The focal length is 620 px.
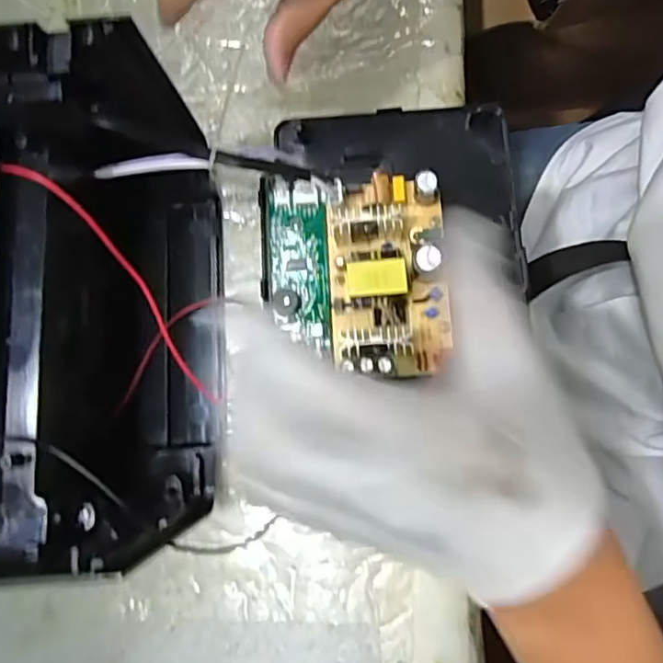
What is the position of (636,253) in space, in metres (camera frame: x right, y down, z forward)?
(0.180, -0.048, 0.351)

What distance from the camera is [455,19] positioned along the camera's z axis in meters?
0.344

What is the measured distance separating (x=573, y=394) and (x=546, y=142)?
0.230 m

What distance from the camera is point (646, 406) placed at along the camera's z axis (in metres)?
0.394

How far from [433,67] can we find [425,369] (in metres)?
0.176

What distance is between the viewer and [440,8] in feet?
1.135

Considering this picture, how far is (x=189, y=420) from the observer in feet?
1.097

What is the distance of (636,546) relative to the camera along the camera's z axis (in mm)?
444

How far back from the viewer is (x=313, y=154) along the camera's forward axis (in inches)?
13.06

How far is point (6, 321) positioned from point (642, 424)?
0.364 m

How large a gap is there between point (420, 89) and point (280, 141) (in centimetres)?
8.8

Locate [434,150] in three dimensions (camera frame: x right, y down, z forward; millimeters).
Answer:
(58, -103, 331)

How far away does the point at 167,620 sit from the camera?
33.0 centimetres

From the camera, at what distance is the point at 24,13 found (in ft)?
1.188

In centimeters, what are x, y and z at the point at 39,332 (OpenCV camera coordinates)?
(-11.5, -0.2, 25.3)

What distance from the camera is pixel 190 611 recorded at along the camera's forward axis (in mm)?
329

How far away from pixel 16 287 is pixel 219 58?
0.606ft
